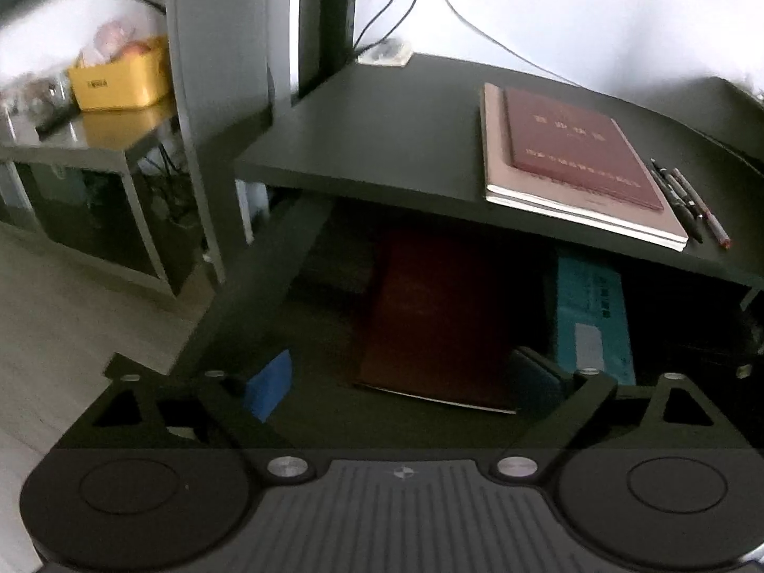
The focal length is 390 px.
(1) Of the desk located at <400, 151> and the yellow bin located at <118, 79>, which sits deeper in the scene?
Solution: the yellow bin
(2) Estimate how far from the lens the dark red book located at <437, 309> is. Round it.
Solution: 0.40 m
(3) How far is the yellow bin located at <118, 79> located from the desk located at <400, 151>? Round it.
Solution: 0.67 m
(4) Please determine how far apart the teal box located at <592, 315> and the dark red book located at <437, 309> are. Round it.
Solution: 0.16 m
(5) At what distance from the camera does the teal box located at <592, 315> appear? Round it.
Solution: 0.37 m
